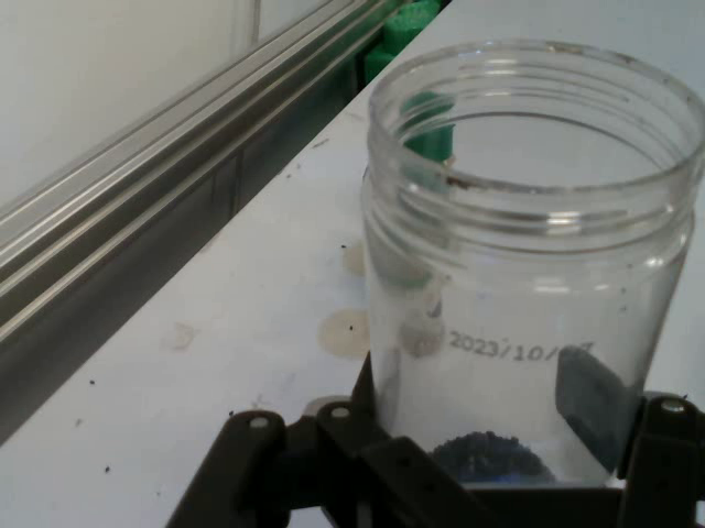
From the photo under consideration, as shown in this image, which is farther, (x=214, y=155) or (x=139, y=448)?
(x=214, y=155)

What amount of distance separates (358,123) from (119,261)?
0.272 metres

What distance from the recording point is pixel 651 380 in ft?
1.082

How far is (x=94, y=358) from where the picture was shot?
37.7 cm

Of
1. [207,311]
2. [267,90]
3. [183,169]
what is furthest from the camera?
[267,90]

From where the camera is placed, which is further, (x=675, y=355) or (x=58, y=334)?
(x=58, y=334)

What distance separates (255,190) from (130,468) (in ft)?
1.943

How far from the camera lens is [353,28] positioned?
2.906ft

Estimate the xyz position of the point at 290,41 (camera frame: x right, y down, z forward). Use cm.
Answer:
(-7.3, -26.6, 79.3)

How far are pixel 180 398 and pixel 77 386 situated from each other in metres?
0.060

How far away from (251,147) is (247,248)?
0.403 meters

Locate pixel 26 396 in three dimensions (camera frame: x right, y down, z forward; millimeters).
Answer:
(-289, 117, 599)

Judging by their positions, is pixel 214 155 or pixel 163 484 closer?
pixel 163 484

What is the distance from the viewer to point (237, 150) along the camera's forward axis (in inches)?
27.69

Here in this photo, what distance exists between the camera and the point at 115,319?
691mm

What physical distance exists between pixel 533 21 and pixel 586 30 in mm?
61

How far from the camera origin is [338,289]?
40.6 cm

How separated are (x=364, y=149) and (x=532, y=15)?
336mm

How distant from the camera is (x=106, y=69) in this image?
62.0cm

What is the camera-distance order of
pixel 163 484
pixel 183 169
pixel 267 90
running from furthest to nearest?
pixel 267 90
pixel 183 169
pixel 163 484

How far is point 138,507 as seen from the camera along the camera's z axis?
0.299m

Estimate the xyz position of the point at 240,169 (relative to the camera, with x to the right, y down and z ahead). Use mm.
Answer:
(-135, -116, 810)

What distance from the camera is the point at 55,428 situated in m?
0.339
